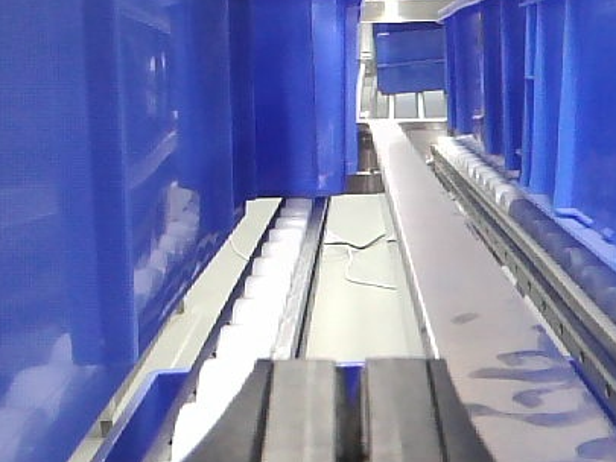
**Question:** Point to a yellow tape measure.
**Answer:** I don't see a yellow tape measure.

**Question:** which is nearer, the close blue bin wall at (20, 167) or the point at (493, 427)
Reply in plain English.
**Answer:** I'd say the close blue bin wall at (20, 167).

